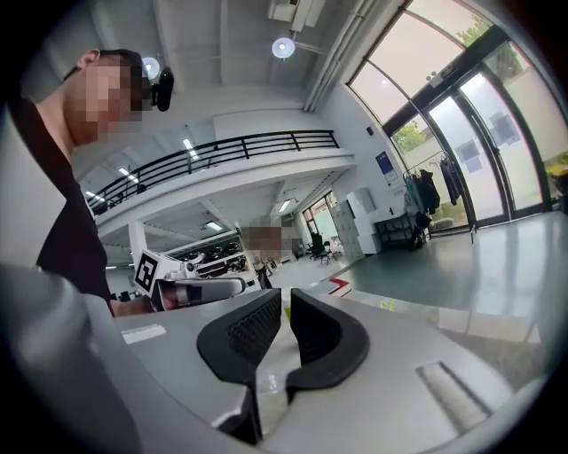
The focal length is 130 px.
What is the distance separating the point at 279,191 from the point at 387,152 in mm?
2903

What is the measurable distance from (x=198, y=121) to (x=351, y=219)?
540.0cm

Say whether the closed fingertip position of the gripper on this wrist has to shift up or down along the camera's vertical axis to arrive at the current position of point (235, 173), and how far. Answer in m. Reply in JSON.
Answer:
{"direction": "up", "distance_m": 1.022}

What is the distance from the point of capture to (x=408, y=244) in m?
2.153

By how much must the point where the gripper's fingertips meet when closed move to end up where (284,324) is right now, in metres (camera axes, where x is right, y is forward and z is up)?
(0.002, 0.460, -0.448)

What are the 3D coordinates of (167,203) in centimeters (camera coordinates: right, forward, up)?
(-221.9, 202.4, 37.2)

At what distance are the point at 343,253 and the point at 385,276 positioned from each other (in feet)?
9.796

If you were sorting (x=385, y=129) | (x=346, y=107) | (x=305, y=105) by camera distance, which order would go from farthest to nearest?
(x=305, y=105), (x=346, y=107), (x=385, y=129)

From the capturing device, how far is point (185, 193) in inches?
84.00

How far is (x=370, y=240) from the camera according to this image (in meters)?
2.922

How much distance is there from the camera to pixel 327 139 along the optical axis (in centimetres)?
344.7

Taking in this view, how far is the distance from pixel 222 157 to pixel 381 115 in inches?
150.62

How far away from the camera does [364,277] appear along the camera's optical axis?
2.119 m

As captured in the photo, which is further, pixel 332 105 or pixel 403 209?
pixel 332 105

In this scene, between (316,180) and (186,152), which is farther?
(316,180)

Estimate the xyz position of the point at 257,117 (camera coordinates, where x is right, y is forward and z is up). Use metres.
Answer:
(-0.786, 3.185, 3.007)

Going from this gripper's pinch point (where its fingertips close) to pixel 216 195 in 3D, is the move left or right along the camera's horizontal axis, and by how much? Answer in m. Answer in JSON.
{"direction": "left", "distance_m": 1.348}

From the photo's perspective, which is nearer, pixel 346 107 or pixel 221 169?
pixel 221 169

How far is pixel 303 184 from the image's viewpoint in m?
4.347

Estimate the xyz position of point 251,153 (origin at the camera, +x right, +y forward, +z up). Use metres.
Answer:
(-0.772, 2.806, 1.584)

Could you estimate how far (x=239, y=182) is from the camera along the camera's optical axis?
241.5cm

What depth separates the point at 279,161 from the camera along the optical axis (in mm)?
2610

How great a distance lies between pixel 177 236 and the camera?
422.3cm

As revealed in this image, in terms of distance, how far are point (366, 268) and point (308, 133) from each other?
12.092 feet

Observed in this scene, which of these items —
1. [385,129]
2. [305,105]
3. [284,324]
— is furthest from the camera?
[305,105]

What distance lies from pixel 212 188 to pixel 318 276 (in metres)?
3.575

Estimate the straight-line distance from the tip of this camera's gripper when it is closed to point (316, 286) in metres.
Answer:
0.762
